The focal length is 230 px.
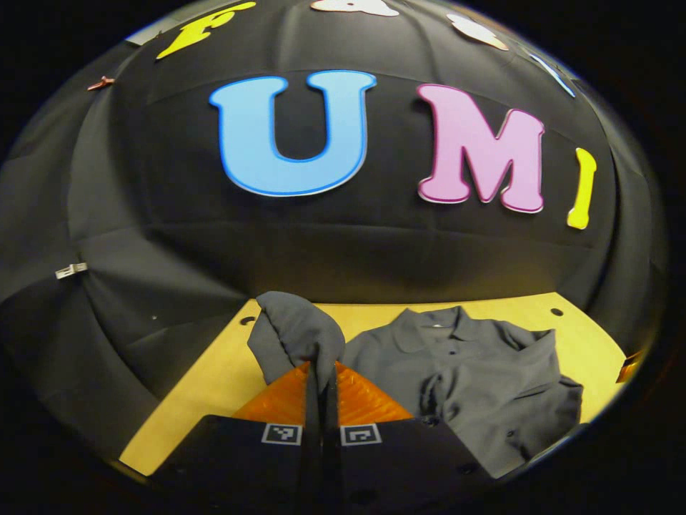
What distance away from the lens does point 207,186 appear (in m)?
0.423

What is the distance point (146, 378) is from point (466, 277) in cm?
98.8

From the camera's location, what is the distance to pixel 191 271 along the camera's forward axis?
541 mm

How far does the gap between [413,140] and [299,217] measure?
301 mm

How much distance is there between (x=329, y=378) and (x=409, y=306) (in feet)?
1.724

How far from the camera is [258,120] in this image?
0.361 metres

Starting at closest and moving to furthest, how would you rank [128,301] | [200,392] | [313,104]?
1. [200,392]
2. [313,104]
3. [128,301]

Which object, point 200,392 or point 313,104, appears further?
point 313,104

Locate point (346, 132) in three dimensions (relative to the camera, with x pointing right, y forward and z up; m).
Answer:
(0.013, 0.382, 0.273)

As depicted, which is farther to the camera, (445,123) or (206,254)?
(206,254)

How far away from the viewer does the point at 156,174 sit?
1.292ft

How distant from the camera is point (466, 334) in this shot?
47.7 cm

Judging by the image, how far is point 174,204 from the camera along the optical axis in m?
0.437

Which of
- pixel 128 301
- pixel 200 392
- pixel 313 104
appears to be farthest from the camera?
pixel 128 301

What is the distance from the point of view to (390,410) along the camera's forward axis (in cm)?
7.9

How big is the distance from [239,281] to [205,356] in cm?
25.5

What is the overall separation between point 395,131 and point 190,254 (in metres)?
0.597

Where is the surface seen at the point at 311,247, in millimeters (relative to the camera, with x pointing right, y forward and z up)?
(-70, 512, 25)

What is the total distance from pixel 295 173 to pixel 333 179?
7.6cm

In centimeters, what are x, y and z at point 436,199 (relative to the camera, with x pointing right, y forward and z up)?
(20.0, 44.1, 13.9)

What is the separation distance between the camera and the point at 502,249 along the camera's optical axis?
493 mm

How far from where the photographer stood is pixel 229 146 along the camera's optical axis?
0.381m

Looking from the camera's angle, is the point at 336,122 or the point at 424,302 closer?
the point at 336,122
